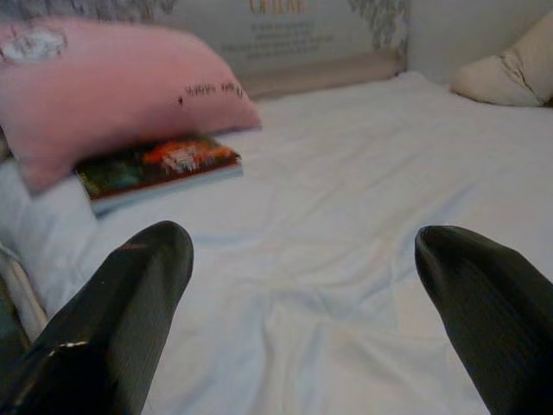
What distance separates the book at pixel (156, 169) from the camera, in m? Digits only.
0.475
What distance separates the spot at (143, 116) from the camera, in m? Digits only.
0.517
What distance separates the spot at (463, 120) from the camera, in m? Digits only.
0.768
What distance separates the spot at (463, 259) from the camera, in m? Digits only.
0.080
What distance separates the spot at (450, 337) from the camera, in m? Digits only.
0.088
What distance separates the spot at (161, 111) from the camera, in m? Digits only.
0.531
